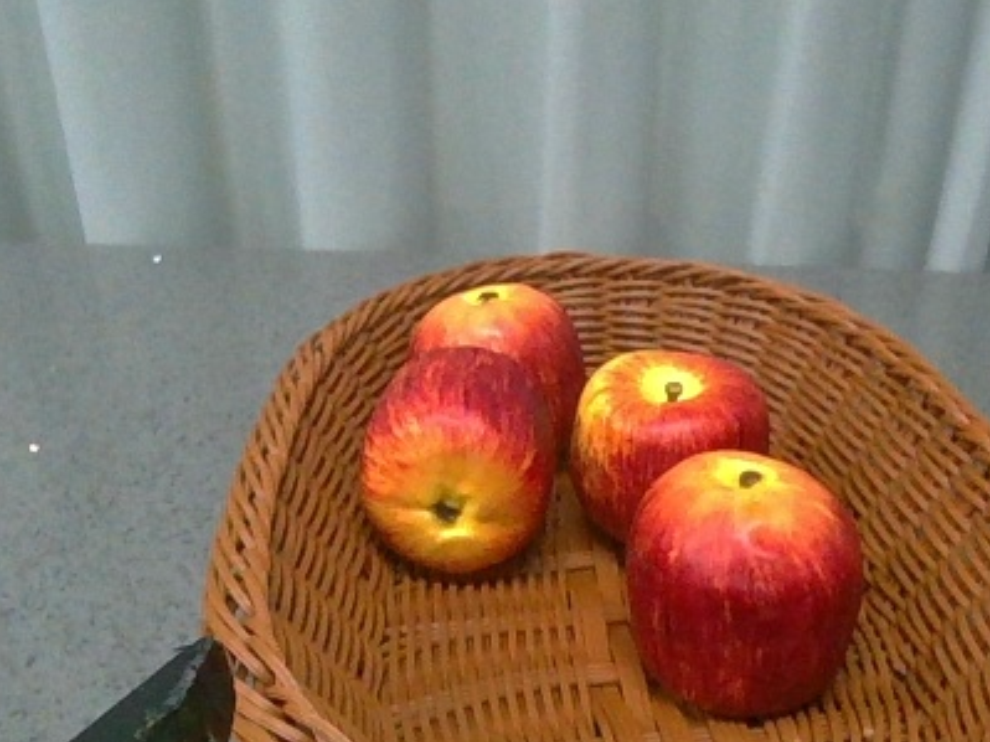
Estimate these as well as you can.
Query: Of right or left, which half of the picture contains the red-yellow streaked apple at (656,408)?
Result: right
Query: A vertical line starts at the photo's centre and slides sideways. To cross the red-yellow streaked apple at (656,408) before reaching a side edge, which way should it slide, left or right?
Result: right
